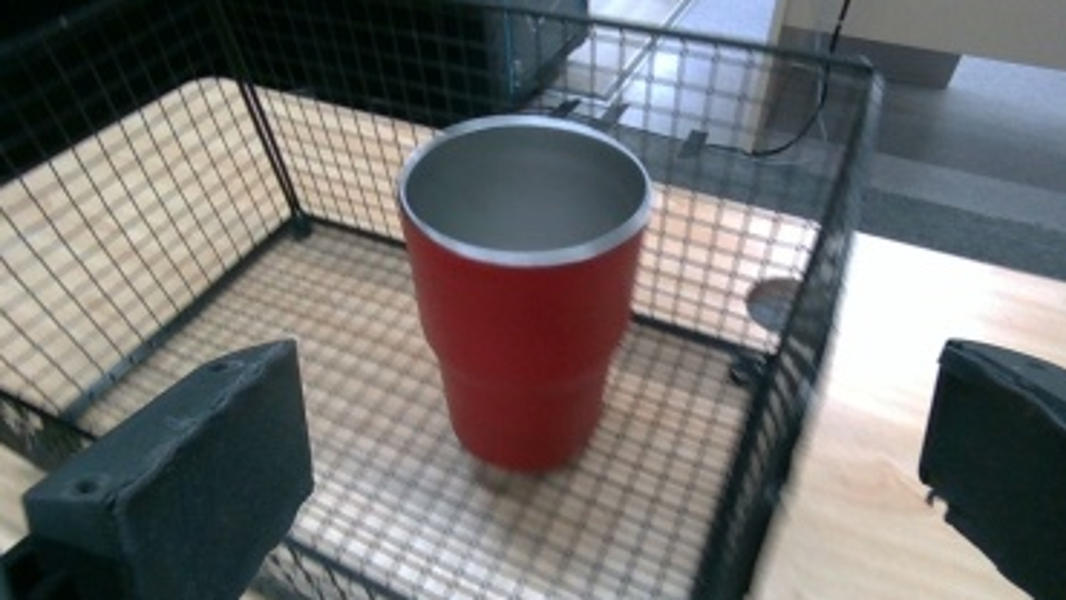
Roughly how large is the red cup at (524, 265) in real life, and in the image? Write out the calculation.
Physical size ~ 14.7 cm
Endpoints: (524, 116), (524, 468)
Size in pixels = 468 - 116 = 352 px
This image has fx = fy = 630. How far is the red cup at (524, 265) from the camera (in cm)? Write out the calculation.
Depth = focal length * physical size / size in pixels = 630 * 14.7 / 352 = 26.3 cm
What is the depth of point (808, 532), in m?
0.272
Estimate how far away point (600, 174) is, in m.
0.243
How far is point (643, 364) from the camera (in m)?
0.332
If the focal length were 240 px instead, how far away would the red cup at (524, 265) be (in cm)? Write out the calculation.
Depth = focal length * physical size / size in pixels = 240 * 14.7 / 352 = 10.0 cm
